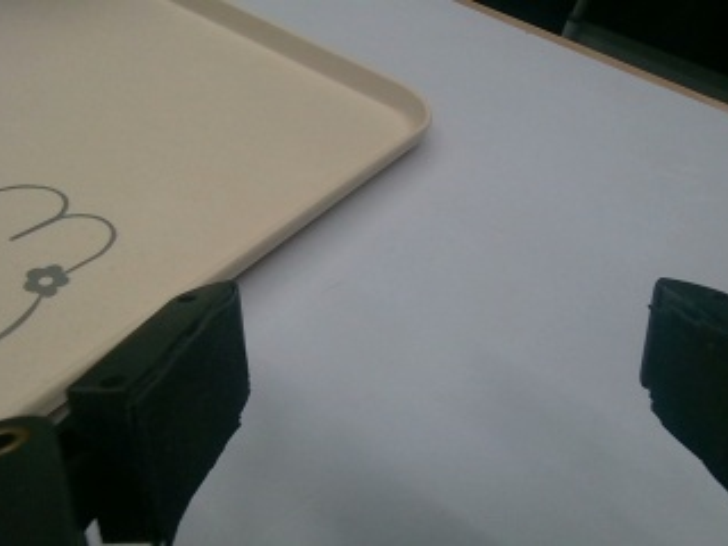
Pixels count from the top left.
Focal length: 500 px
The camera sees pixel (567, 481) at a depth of 0.136 meters.
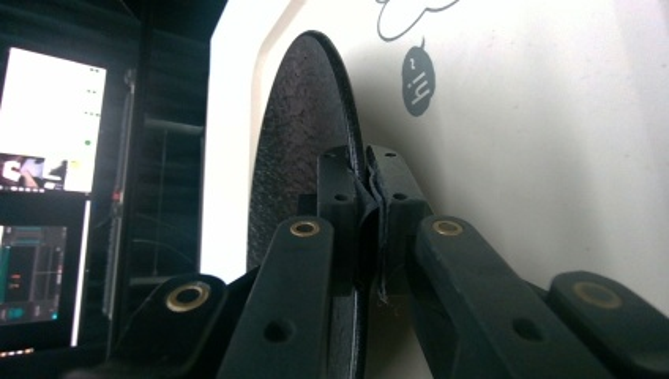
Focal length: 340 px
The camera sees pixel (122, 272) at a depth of 1.252 meters.
